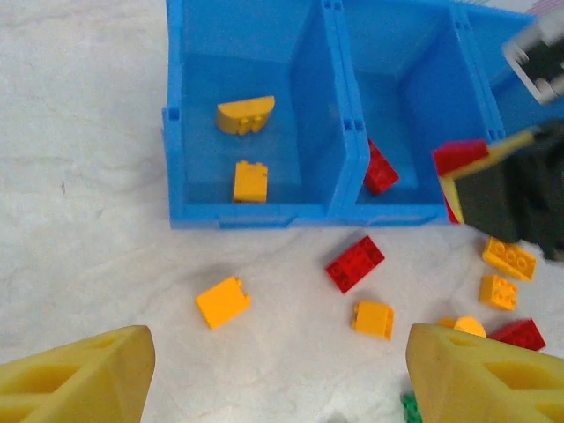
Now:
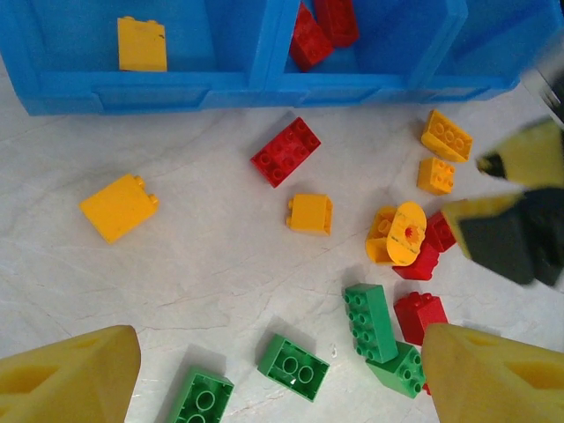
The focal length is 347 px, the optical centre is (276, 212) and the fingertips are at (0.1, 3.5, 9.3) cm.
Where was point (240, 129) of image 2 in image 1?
[317, 242]
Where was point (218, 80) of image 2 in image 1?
[303, 210]
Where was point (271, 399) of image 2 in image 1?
out of view
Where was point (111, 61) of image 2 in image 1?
[228, 191]
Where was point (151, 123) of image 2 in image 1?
[249, 235]
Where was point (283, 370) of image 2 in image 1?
out of view
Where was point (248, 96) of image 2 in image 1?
[325, 220]
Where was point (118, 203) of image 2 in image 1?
[222, 299]
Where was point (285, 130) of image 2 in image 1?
[354, 246]
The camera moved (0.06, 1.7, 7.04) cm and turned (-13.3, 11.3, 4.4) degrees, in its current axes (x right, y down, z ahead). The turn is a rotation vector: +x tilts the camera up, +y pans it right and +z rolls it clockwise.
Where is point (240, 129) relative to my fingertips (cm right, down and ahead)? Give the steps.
Same point in image 1: (317, 242)
Lens distortion: small
With the camera's turn undone = (317, 242) rotated by (13.3, -11.3, -4.4) degrees = (247, 160)
Shift in y = 160 − 129 = 31 px
Pixels from centre = 160 − 212 = -52 px
Depth = (focal length × move down − pixels from centre × move ahead) / shift = (347 × 1.7 − (-52) × 7.04) / 31 = (589.9 − (-366.08)) / 31 = 955.98 / 31 = 30.8 cm
Right of the camera = (x − centre x) × depth / focal length = (240 − 276) × 30.8 / 347 = -3.2 cm
Down from the camera = (y − centre y) × depth / focal length = (129 − 212) × 30.8 / 347 = -7.4 cm
From the fingertips = (right, down, depth) − fingertips = (-3.2, -7.4, 30.8) − (0.1, 3.5, 9.3) = (-3.3, -10.9, 21.5) cm
Between the fingers? no
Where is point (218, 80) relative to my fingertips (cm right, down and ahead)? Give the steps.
Same point in image 1: (303, 210)
Lens distortion: small
With the camera's turn undone = (303, 210) rotated by (13.3, -11.3, -4.4) degrees = (230, 128)
Shift in y = 128 − 80 = 48 px
Pixels from centre = 128 − 212 = -84 px
Depth = (focal length × move down − pixels from centre × move ahead) / shift = (347 × 1.7 − (-84) × 7.04) / 48 = (589.9 − (-591.36)) / 48 = 1181.26 / 48 = 24.6 cm
Right of the camera = (x − centre x) × depth / focal length = (218 − 276) × 24.6 / 347 = -4.1 cm
Down from the camera = (y − centre y) × depth / focal length = (80 − 212) × 24.6 / 347 = -9.4 cm
From the fingertips = (right, down, depth) − fingertips = (-4.1, -9.4, 24.6) − (0.1, 3.5, 9.3) = (-4.2, -12.9, 15.3) cm
Between the fingers? no
